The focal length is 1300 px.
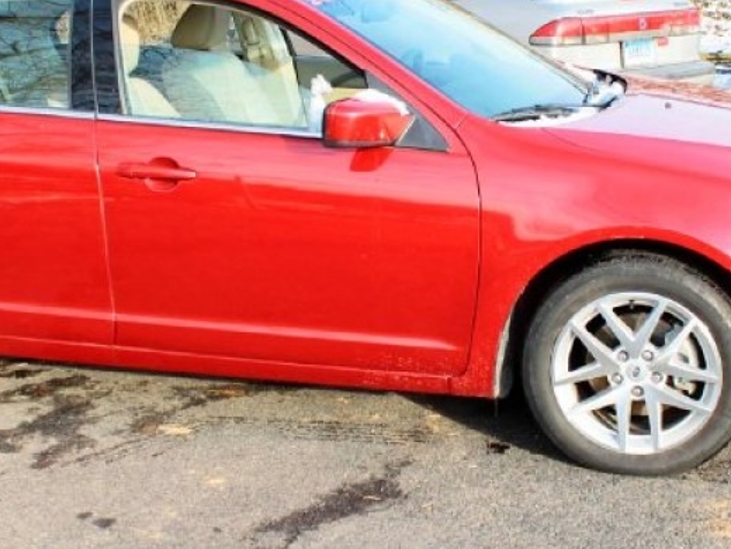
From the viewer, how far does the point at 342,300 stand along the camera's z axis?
4153 millimetres

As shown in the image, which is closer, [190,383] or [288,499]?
[288,499]

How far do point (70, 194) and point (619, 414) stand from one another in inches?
74.9

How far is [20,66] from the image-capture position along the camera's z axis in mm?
4458

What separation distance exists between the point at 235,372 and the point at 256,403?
0.33 metres

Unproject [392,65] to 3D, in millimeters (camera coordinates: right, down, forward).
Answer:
(88, -671, 4178)

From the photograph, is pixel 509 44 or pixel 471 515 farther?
pixel 509 44

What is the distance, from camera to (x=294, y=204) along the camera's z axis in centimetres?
410

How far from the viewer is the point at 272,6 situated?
4.31 metres

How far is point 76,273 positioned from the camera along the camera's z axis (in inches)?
172

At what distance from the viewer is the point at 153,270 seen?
429 centimetres

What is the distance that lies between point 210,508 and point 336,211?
983 millimetres

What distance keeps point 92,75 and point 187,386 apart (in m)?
1.21

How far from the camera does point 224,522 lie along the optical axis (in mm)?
3803

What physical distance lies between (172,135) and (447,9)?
1428 millimetres

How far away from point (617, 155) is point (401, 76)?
72 centimetres

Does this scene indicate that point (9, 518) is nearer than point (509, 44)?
Yes

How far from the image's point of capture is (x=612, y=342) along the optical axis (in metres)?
4.07

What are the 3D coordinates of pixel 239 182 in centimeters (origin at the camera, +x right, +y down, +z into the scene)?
(-40, -29, 414)

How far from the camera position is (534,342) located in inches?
159

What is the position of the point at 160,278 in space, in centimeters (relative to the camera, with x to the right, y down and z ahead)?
(-68, 1, 429)
